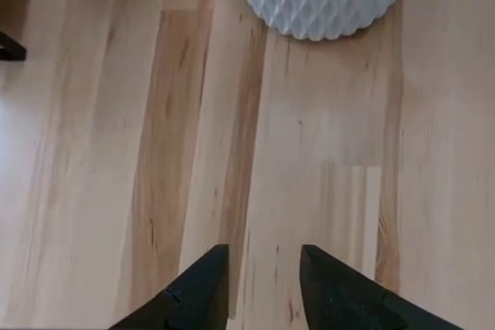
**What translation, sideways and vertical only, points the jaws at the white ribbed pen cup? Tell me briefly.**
Roughly 0.036 metres to the right and 0.087 metres up.

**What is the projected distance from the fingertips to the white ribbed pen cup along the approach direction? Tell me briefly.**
Roughly 0.163 metres.

